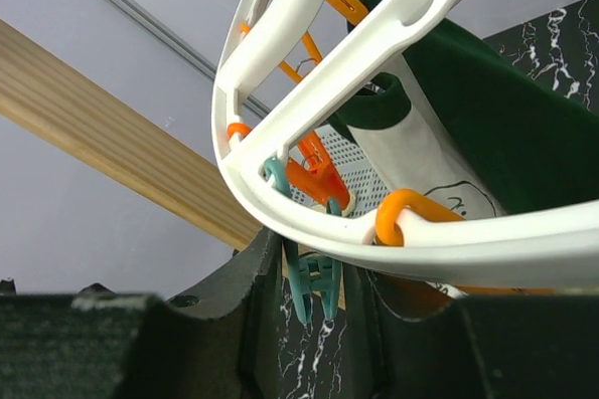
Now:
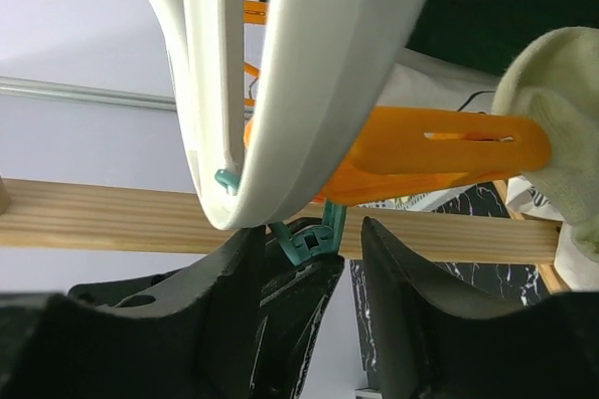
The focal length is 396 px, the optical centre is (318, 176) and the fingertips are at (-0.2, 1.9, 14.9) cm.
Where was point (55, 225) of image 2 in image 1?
[19, 93]
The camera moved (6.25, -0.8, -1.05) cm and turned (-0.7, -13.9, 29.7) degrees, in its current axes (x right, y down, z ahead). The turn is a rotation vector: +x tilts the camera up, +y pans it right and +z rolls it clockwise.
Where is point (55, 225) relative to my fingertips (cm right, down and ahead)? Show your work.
Match in image 1: (19, 93)
Lens distortion: small
With the camera's turn undone = (19, 93) rotated by (0.7, 13.9, -29.7) degrees = (143, 215)
Shift in x = 143 - 55 = 88 px
Pixels from centre = 143 - 318 = -175 px
Depth = (focal length · move right - pixels from centre · move ahead) / shift = (396 · 6.25 - (-175) · (-1.05)) / 88 = (2475 - 183.75) / 88 = 2291.25 / 88 = 26.0 cm
Right of the camera ≈ -17.4 cm
Down from the camera ≈ 3.3 cm
Offset = (right, down, depth) - fingertips = (-17.4, 3.3, 26.0) - (-0.2, 1.9, 14.9) = (-17.2, 1.4, 11.1) cm
Between the fingers? no
